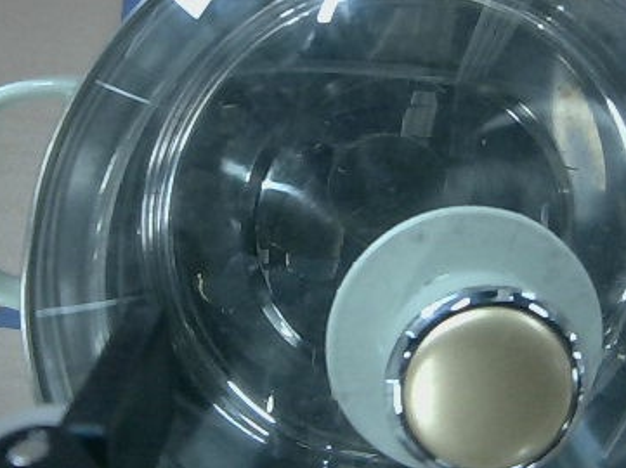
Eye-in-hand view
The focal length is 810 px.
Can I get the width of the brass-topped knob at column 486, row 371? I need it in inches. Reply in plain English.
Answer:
In reality, the brass-topped knob at column 486, row 371 is 1.5 inches wide.
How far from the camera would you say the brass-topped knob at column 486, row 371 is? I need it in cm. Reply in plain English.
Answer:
Seen from the camera, the brass-topped knob at column 486, row 371 lies at a depth of 17.2 centimeters.
